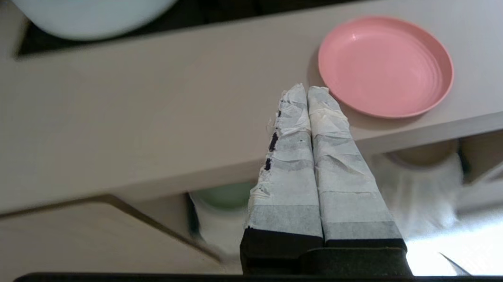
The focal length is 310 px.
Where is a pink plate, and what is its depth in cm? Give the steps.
Location: (384, 61)
Endpoints: (321, 46), (450, 88)
Span in pixels = sqrt((450 - 321)**2 + (88 - 46)**2) = 136 px
Actual span ~ 19.2 cm
Distance = focal length * actual span / span in pixels = 310 * 19.2 / 136 = 43.8 cm
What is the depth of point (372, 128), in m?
0.408
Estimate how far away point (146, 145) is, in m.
0.409
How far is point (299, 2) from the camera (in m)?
0.544
